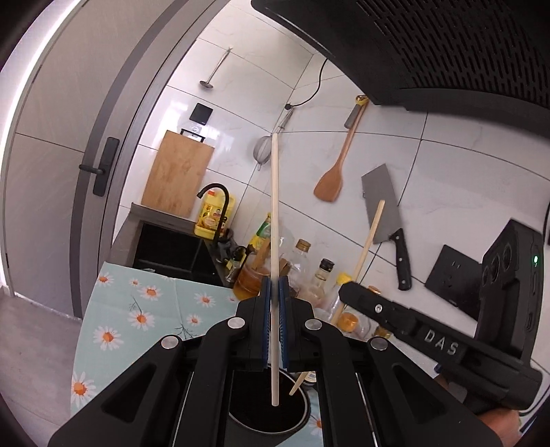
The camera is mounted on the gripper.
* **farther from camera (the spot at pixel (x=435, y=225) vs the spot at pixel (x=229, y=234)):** spot at pixel (x=229, y=234)
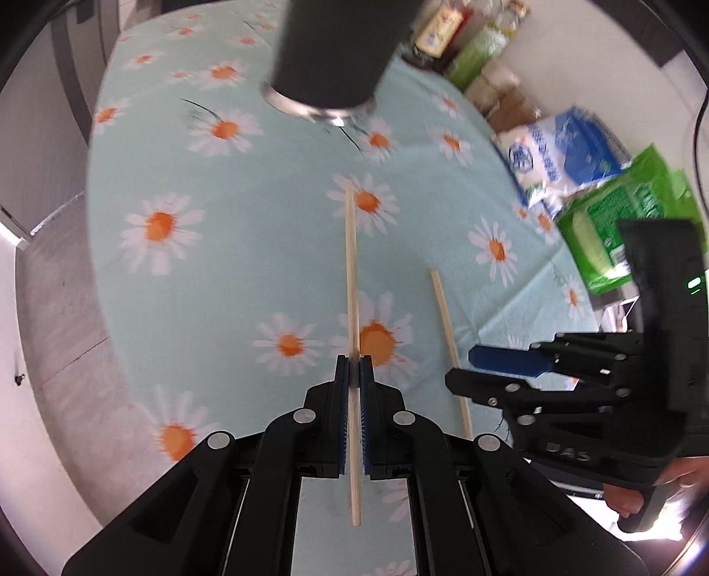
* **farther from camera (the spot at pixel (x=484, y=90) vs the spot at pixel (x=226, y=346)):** spot at pixel (x=484, y=90)
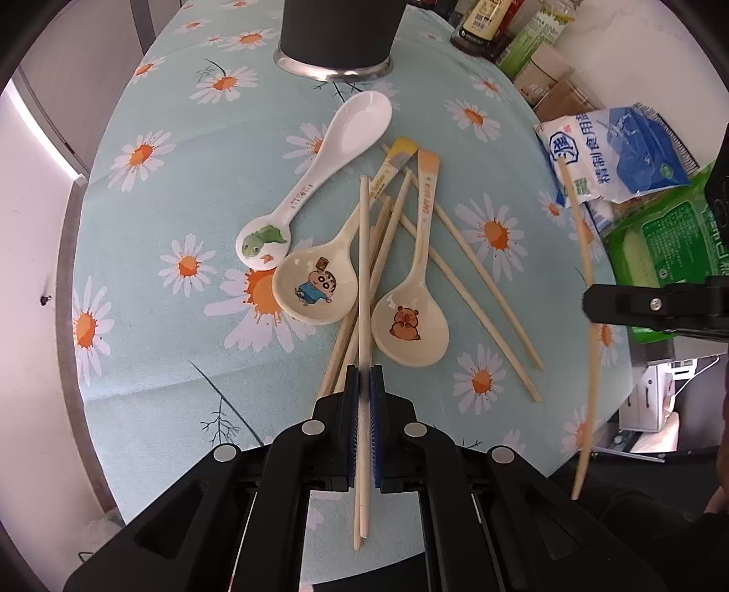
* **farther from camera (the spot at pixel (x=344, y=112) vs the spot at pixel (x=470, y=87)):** spot at pixel (x=470, y=87)
